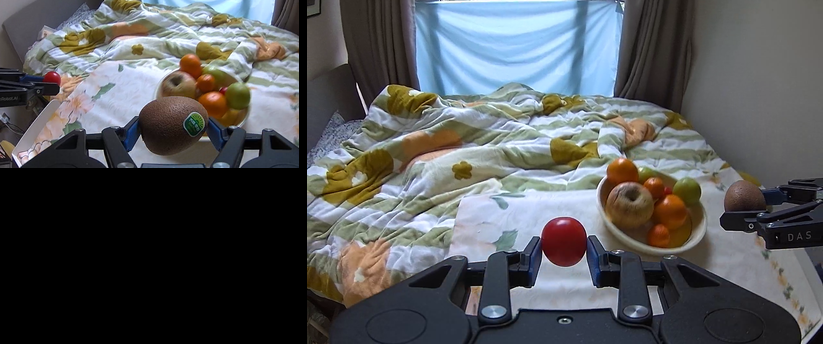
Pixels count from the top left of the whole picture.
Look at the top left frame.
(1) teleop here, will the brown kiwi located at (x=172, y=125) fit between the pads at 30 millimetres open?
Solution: no
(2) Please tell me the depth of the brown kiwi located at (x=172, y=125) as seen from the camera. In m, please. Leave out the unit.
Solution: 0.112
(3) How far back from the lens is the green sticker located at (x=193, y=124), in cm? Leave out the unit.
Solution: 11.6
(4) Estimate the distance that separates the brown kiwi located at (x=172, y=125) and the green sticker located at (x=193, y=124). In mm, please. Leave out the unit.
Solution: 16
